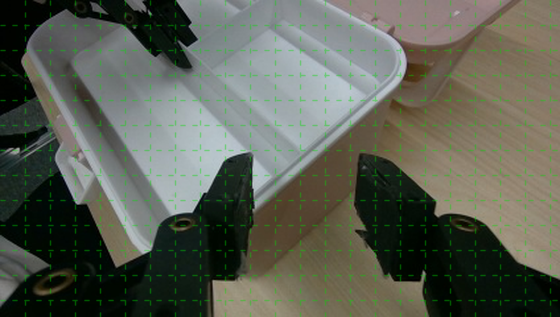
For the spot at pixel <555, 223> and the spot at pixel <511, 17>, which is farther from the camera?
the spot at pixel <511, 17>
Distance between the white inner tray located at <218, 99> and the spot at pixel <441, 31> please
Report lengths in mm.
about 150 mm
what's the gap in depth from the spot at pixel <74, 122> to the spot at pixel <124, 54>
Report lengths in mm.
about 54 mm
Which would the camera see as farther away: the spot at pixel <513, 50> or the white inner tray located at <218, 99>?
the spot at pixel <513, 50>
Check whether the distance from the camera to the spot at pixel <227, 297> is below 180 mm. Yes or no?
no
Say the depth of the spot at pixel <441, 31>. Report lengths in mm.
about 181 mm
